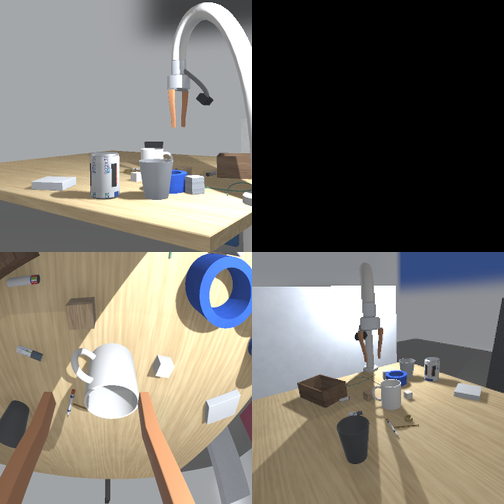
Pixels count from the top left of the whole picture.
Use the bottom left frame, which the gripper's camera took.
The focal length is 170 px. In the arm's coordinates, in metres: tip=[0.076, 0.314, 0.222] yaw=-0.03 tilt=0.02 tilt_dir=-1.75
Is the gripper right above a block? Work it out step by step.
Block: at (163, 366)
Going straight down, the gripper lands at: (103, 311)
Error right in the picture ≈ 0.099 m
Error up in the picture ≈ -0.085 m
Picture right, in the arm's axes = (cos(yaw), sin(yaw)) = (cos(-0.03), sin(-0.03)) = (1.000, -0.030)
Picture up, in the arm's axes = (-sin(yaw), cos(yaw)) = (0.030, 1.000)
Move = error right × picture right + error up × picture up = 0.099 × (1.000, -0.030) + (-0.085) × (0.030, 1.000) = (0.096, -0.088) m
Target = tip + move = (0.076, 0.314) + (0.096, -0.088) = (0.172, 0.226) m
Distance to move = √(0.096² + (-0.088)²) = 0.130 m
Lined up (within 0.02 m)? 0.130 ≥ 0.02, so no
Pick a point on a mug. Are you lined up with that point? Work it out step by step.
Mug: at (105, 372)
Going straight down, the gripper lands at: (103, 311)
Error right in the picture ≈ 0.004 m
Error up in the picture ≈ -0.057 m
Picture right, in the arm's axes = (cos(yaw), sin(yaw)) = (cos(-0.03), sin(-0.03)) = (1.000, -0.030)
Picture up, in the arm's axes = (-sin(yaw), cos(yaw)) = (0.030, 1.000)
Move = error right × picture right + error up × picture up = 0.004 × (1.000, -0.030) + (-0.057) × (0.030, 1.000) = (0.002, -0.057) m
Target = tip + move = (0.076, 0.314) + (0.002, -0.057) = (0.078, 0.257) m
Distance to move = √(0.002² + (-0.057)²) = 0.057 m
Lined up (within 0.02 m)? 0.057 ≥ 0.02, so no
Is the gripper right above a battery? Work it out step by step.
Battery: at (23, 280)
Going straight down, the gripper lands at: (103, 311)
Error right in the picture ≈ -0.112 m
Error up in the picture ≈ 0.062 m
Picture right, in the arm's axes = (cos(yaw), sin(yaw)) = (cos(-0.03), sin(-0.03)) = (1.000, -0.030)
Picture up, in the arm's axes = (-sin(yaw), cos(yaw)) = (0.030, 1.000)
Move = error right × picture right + error up × picture up = -0.112 × (1.000, -0.030) + 0.062 × (0.030, 1.000) = (-0.110, 0.065) m
Target = tip + move = (0.076, 0.314) + (-0.110, 0.065) = (-0.034, 0.379) m
Distance to move = √((-0.110)² + 0.065²) = 0.128 m
Lined up (within 0.02 m)? 0.128 ≥ 0.02, so no
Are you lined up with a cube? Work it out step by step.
Cube: at (81, 313)
Going straight down, the gripper lands at: (103, 311)
Error right in the picture ≈ -0.028 m
Error up in the picture ≈ 0.010 m
Picture right, in the arm's axes = (cos(yaw), sin(yaw)) = (cos(-0.03), sin(-0.03)) = (1.000, -0.030)
Picture up, in the arm's axes = (-sin(yaw), cos(yaw)) = (0.030, 1.000)
Move = error right × picture right + error up × picture up = -0.028 × (1.000, -0.030) + 0.010 × (0.030, 1.000) = (-0.028, 0.011) m
Target = tip + move = (0.076, 0.314) + (-0.028, 0.011) = (0.048, 0.325) m
Distance to move = √((-0.028)² + 0.011²) = 0.030 m
Lined up (within 0.02 m)? 0.030 ≥ 0.02, so no
